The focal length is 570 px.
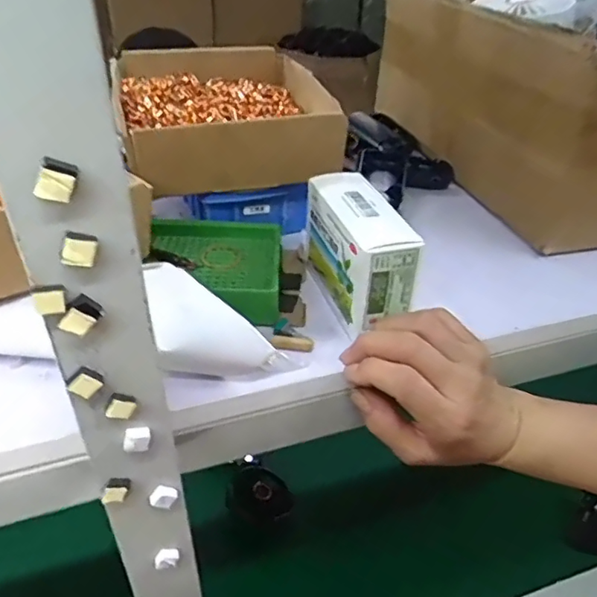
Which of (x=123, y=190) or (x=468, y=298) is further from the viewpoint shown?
(x=468, y=298)

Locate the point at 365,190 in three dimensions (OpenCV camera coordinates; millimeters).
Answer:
(47, -75, 396)

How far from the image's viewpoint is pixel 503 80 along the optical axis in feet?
1.64

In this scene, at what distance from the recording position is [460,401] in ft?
1.14

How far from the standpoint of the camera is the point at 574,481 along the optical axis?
15.67 inches

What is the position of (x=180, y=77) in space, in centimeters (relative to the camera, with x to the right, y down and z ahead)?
(-11.4, -21.5, 55.4)

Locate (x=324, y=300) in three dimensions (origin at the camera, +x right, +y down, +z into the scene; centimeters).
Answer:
(1.9, 0.1, 41.8)

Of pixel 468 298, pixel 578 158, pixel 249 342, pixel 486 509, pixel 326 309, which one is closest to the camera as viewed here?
pixel 249 342

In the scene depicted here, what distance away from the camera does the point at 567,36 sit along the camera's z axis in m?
0.44

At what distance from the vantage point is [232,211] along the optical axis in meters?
0.46

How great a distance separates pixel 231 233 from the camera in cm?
44.4

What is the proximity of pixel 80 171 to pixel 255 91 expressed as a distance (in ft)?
1.31

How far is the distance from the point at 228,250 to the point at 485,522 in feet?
2.00

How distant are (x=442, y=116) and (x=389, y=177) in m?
0.13

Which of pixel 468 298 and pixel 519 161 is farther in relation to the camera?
pixel 468 298

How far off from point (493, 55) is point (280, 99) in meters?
0.20

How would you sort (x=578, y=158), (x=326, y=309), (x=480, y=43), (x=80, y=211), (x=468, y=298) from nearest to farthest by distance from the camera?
(x=80, y=211), (x=326, y=309), (x=578, y=158), (x=480, y=43), (x=468, y=298)

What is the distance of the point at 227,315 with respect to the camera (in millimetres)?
340

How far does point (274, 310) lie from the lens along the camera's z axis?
0.39 m

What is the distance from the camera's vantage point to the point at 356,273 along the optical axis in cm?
36.0

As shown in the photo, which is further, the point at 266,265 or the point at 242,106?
the point at 242,106

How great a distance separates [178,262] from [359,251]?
0.464 ft

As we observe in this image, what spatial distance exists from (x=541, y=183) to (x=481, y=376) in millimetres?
208
